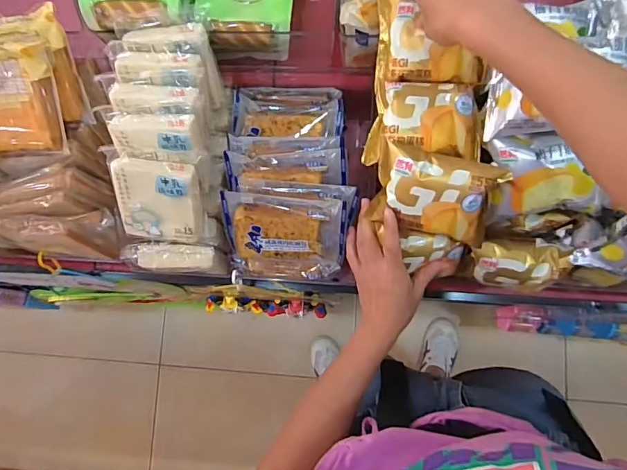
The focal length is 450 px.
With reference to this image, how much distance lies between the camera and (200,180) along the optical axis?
55.2 cm

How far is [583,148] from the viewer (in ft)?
1.131

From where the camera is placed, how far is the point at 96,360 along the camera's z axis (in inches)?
60.72

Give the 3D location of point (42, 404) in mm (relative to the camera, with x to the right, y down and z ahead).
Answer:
(-938, 587, 1483)

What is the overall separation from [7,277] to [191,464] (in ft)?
3.042

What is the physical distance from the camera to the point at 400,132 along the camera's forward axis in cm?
48.2

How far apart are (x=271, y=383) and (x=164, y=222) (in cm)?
99.3

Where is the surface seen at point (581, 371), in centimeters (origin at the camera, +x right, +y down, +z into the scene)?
(76.7, 39.3, 133.5)

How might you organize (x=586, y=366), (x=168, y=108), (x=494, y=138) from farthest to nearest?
(x=586, y=366)
(x=168, y=108)
(x=494, y=138)

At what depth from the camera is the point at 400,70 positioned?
506 mm

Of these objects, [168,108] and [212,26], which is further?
[212,26]

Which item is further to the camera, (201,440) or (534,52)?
(201,440)

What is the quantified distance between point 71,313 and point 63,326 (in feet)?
0.163

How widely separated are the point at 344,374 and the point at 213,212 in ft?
0.906

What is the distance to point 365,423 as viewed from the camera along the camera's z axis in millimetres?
481

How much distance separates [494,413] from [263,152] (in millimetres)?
390

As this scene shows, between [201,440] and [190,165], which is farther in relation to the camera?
[201,440]

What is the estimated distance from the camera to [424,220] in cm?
48.4

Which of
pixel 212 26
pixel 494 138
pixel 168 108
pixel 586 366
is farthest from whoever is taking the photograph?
pixel 586 366

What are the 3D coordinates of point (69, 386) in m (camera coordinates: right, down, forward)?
(-0.856, 0.530, 1.506)

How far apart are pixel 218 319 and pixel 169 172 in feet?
3.310

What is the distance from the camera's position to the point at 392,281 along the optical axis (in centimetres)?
51.8

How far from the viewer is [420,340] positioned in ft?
4.502
